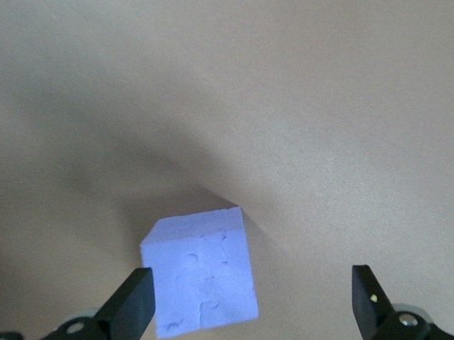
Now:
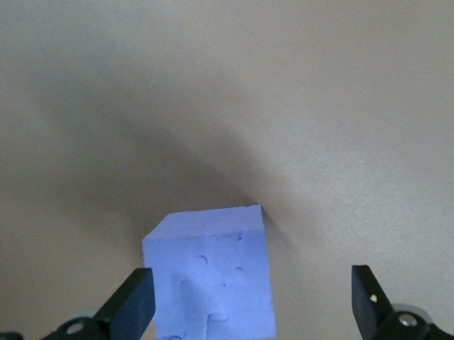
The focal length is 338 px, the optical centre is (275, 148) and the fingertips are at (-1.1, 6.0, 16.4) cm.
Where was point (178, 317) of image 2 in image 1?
[175, 307]
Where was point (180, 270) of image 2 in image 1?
[175, 267]
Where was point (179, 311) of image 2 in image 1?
[176, 302]
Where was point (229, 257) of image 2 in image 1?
[216, 253]
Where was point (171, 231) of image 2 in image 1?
[164, 234]
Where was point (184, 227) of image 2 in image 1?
[175, 230]
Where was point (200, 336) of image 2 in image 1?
[194, 321]
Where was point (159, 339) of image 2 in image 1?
[160, 327]
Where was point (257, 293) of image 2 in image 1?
[241, 282]
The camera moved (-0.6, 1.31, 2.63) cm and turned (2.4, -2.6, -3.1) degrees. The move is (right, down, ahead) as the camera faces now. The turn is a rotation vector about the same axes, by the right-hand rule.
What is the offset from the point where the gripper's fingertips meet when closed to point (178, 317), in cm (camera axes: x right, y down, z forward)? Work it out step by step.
Same point in image 1: (175, 307)
Lens distortion: small
Without the rotation = (175, 307) rotated by (-2.4, 2.6, 3.1) degrees = (181, 317)
Parallax in x = 181 - 178 = 3 px, too small to triangulate
Estimated depth ≈ 17.5 cm
Right of the camera ≈ -5.1 cm
Down from the camera ≈ 8.9 cm
From the fingertips = (right, down, depth) - fingertips = (-5.1, 8.9, 17.5) - (-1.1, 6.0, 16.4) = (-4.0, 2.9, 1.1) cm
Between the fingers? no
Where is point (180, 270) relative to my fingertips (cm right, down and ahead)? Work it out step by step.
Same point in image 1: (175, 267)
Lens distortion: small
Without the rotation = (175, 267) rotated by (-2.4, 2.6, 3.1) degrees = (183, 276)
Parallax in y = 276 - 270 = 6 px, too small to triangulate
Estimated depth ≈ 17.4 cm
Right of the camera ≈ -5.0 cm
Down from the camera ≈ 6.4 cm
From the fingertips = (right, down, depth) - fingertips = (-5.0, 6.4, 17.4) - (-1.1, 6.0, 16.4) = (-3.9, 0.4, 1.0) cm
Between the fingers? maybe
